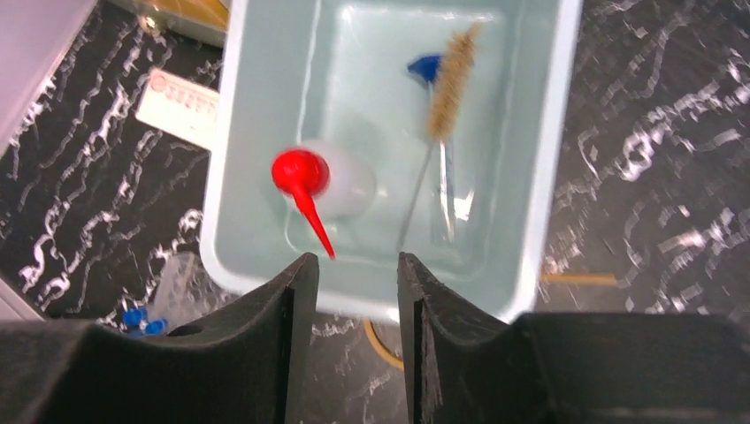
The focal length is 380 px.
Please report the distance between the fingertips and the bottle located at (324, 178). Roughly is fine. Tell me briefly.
Distance from the fingertips to the bottle located at (324, 178): 12cm.
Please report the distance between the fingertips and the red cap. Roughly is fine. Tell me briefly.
Distance from the fingertips to the red cap: 11cm.
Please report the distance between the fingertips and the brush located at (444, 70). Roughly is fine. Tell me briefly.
Distance from the fingertips to the brush located at (444, 70): 22cm.
